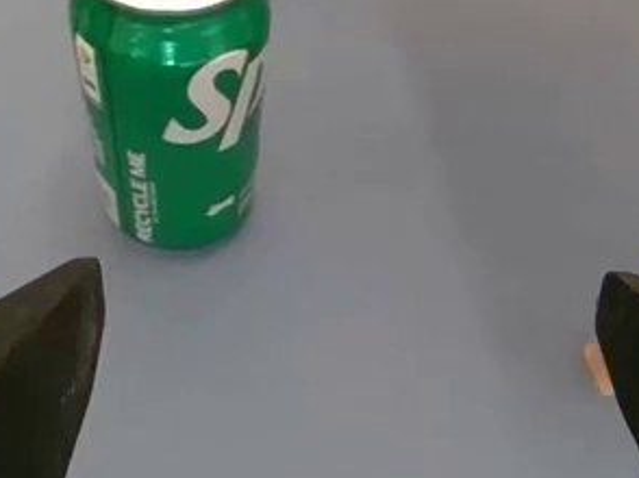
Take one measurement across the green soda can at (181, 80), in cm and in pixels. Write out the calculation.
Physical size ≈ 6.0 cm
Endpoints: (79, 80), (261, 80)
Size in the image = 261 - 79 = 182 px
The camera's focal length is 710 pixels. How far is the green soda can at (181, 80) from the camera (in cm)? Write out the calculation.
Distance = focal length × physical size / size in the image = 710 × 6.0 / 182 = 23.4 cm
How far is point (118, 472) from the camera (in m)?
0.24
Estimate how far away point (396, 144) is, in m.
0.35
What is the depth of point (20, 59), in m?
0.36
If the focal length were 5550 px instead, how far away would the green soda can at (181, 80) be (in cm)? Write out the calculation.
Distance = focal length × physical size / size in the image = 5550 × 6.0 / 182 = 183.0 cm
